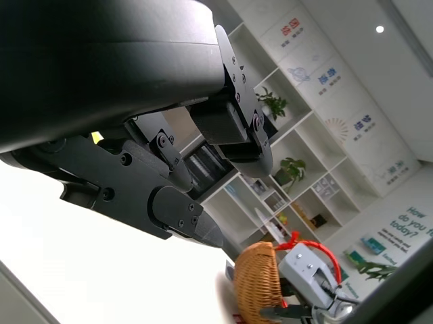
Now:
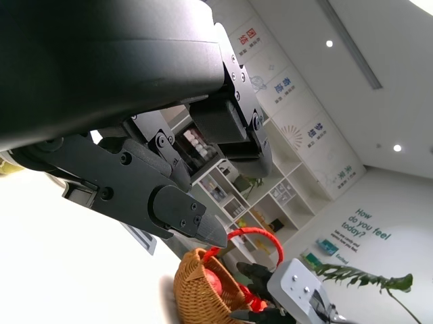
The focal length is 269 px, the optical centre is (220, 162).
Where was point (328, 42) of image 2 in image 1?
[378, 28]
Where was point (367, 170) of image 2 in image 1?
[423, 165]
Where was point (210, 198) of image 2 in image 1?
[251, 191]
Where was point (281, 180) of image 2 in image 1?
[324, 175]
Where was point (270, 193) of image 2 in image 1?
[312, 187]
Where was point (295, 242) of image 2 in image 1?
[338, 239]
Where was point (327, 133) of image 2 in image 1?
[376, 126]
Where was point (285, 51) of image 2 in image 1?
[331, 40]
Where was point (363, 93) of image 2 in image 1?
[419, 81]
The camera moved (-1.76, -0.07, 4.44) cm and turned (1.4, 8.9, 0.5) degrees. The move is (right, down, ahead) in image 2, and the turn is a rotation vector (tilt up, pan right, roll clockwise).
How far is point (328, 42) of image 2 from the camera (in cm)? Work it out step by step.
In image 1: (378, 28)
Lens distortion: small
With the camera's turn undone = (378, 28) rotated by (-1.4, -8.9, -0.5) degrees = (324, 44)
Parallax in x = 324 - 328 = -4 px, too small to triangulate
Depth by eye: about 270.2 cm
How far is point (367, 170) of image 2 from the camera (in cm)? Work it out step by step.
In image 1: (423, 165)
Lens distortion: small
With the camera's turn undone = (423, 165) rotated by (-1.4, -8.9, -0.5) degrees = (364, 170)
Parallax in x = 364 - 367 = -3 px, too small to triangulate
Depth by eye: about 383.3 cm
